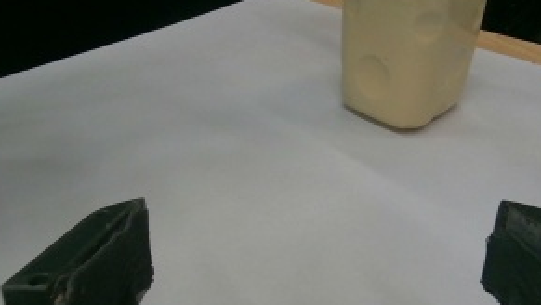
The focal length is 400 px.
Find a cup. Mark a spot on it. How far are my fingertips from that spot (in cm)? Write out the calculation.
Where the fingertips would meet: pixel (308, 229), depth ≈ 11.2 cm
Cup: pixel (411, 15), depth ≈ 25.5 cm
Forward = object depth − fingertip depth = 25.5 − 11.2 = 14.3 cm
Right of the fingertips ≈ 7.8 cm
Down from the fingertips ≈ -12.5 cm
Distance = √(forward² + right² + down²) = √(14.3² + 7.8² + (-12.5)²) = 20.5 cm
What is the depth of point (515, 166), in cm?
27.7
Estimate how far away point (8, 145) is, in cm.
35.2
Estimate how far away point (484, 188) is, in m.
0.264
